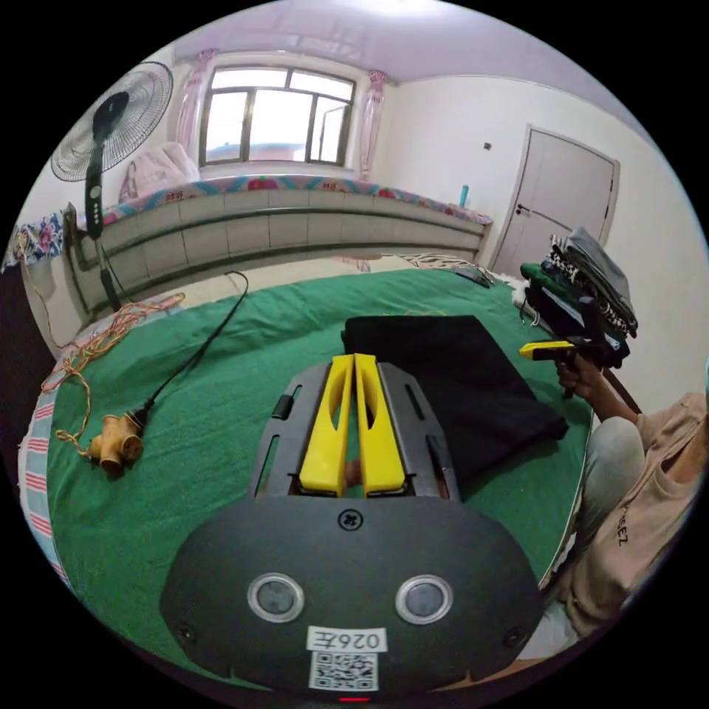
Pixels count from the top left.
How far do you reckon pixel (518, 249) is from pixel (205, 343) (inches)? -> Around 95.8 inches
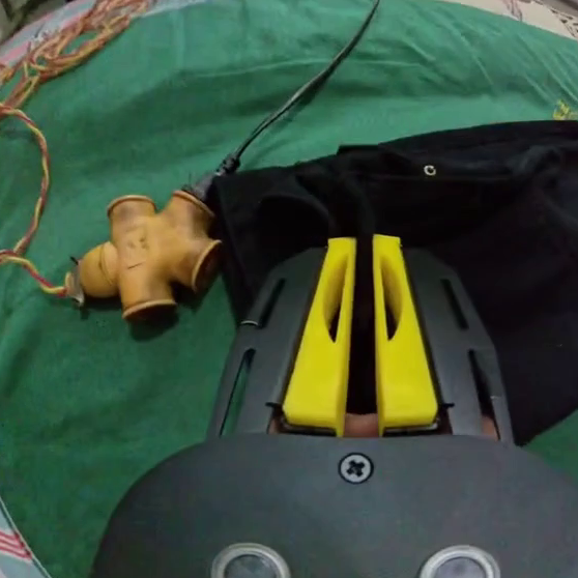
How far do you reckon pixel (171, 270) is from pixel (304, 373) (inches)? -> Around 4.5 inches
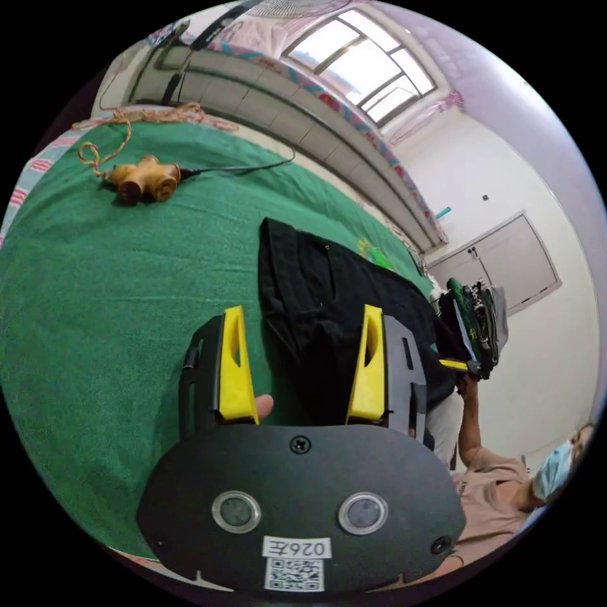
How far do you reckon pixel (358, 196) is from pixel (204, 219) (inches)? -> Around 28.5 inches
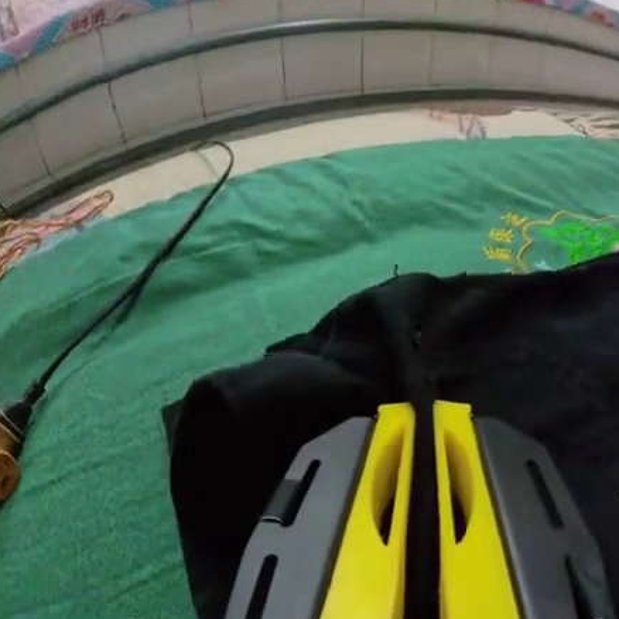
How far do you reckon pixel (143, 208) is from pixel (136, 419) (inches)? -> Around 11.1 inches
